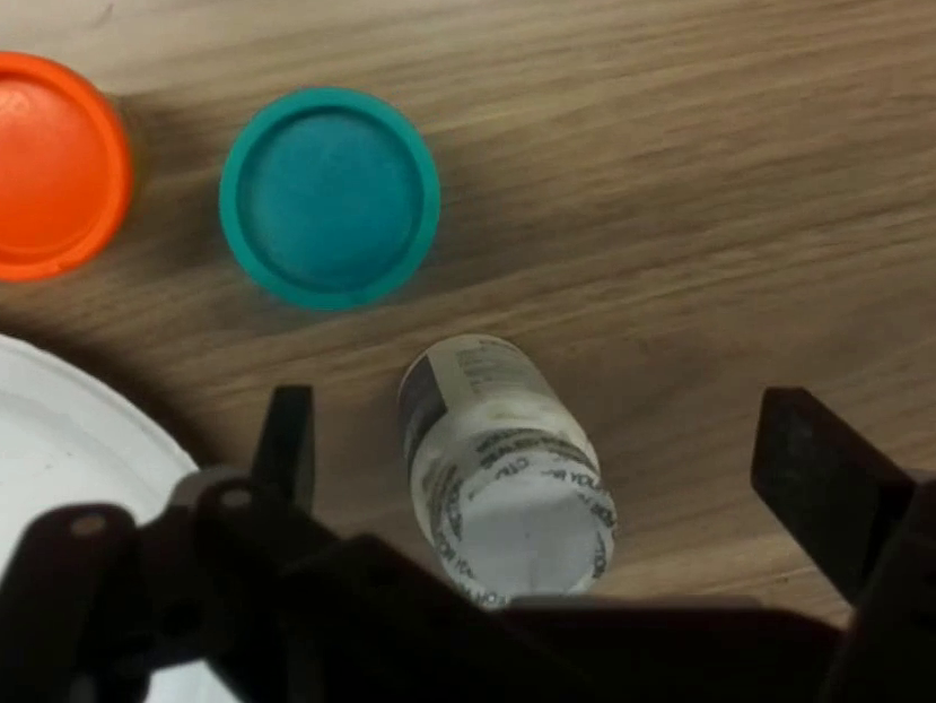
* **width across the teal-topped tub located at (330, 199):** 5 cm.
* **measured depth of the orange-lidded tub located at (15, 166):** 19 cm.
